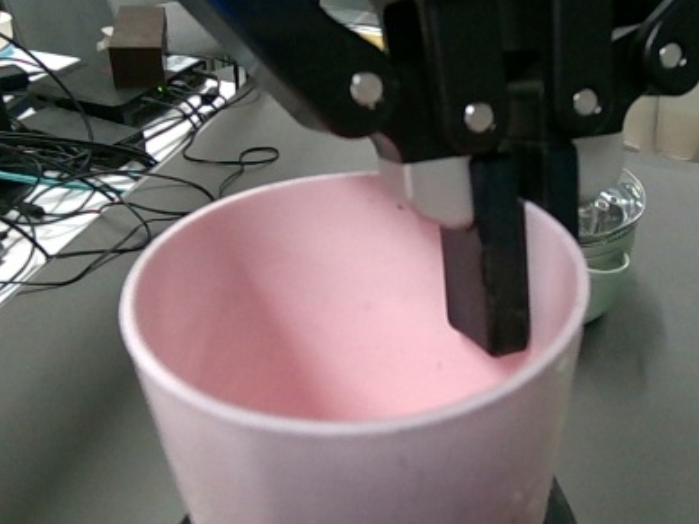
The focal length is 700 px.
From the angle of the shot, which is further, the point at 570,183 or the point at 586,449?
the point at 586,449

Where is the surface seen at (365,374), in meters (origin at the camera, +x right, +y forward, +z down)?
(0.004, 0.152, 0.024)

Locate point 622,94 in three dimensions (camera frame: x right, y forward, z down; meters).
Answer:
(0.051, 0.124, -0.031)

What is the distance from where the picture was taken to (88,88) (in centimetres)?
117.6

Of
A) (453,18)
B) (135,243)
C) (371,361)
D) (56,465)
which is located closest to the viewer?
(453,18)

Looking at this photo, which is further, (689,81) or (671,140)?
(671,140)

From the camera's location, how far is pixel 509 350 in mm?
129

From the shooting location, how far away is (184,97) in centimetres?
123.9

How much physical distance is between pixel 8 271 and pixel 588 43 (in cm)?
86.7

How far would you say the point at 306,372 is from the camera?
150 mm

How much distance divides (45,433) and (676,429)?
0.61 meters

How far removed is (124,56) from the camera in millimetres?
1170

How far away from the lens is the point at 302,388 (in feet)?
0.49

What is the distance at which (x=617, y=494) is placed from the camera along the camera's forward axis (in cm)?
61.3

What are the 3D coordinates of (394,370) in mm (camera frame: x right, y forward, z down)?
(10, 150, 23)

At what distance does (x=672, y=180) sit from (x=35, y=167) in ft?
3.18

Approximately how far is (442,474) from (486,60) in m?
0.06

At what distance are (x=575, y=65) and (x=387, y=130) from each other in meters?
0.03

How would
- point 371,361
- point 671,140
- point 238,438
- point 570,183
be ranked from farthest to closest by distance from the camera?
point 671,140, point 371,361, point 570,183, point 238,438

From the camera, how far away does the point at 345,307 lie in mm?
145

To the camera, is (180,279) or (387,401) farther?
(387,401)

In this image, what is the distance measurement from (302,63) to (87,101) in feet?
3.71

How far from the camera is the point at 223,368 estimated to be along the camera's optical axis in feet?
0.44
